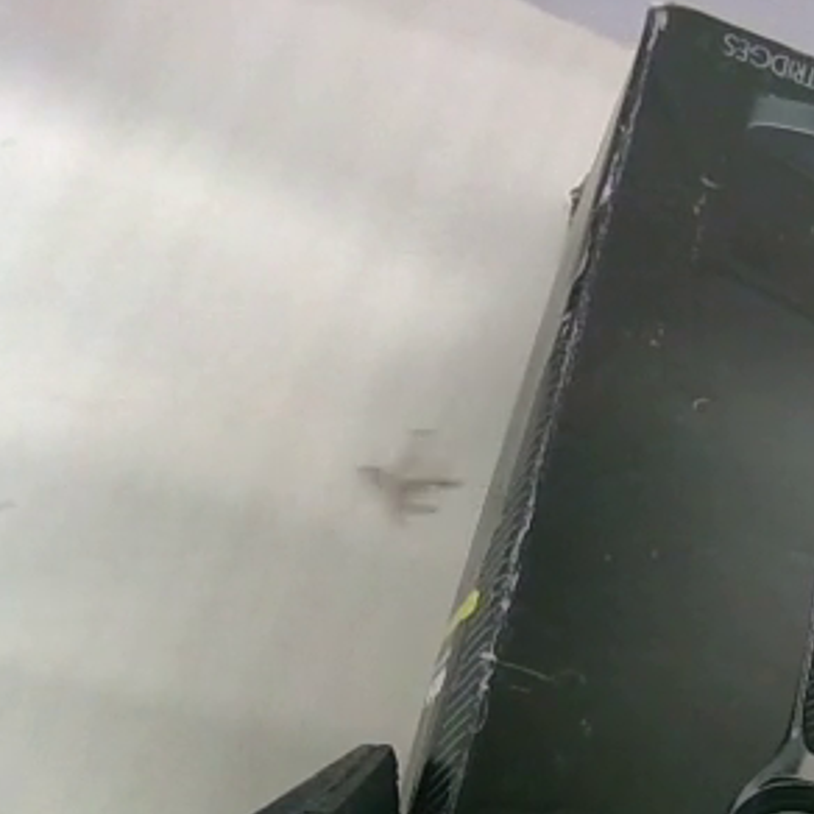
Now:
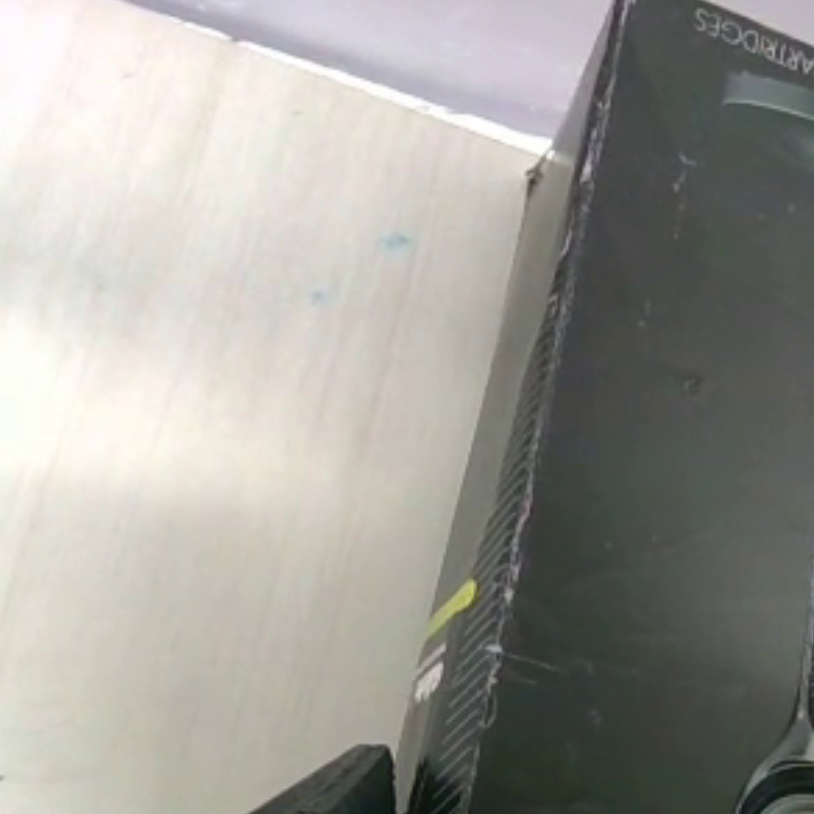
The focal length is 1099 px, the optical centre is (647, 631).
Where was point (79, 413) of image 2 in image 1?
hidden
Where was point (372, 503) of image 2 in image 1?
out of view
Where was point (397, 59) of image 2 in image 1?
out of view
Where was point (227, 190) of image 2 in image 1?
out of view
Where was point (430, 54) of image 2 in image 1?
out of view
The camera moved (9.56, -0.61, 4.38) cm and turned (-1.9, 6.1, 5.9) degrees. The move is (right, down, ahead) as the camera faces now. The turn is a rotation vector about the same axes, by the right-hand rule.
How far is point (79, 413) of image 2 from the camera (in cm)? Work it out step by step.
In image 1: hidden, so can't triangulate
Depth ~ 17.6 cm
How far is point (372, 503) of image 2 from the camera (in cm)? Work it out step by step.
In image 1: out of view, so can't triangulate
Depth ~ 18.8 cm
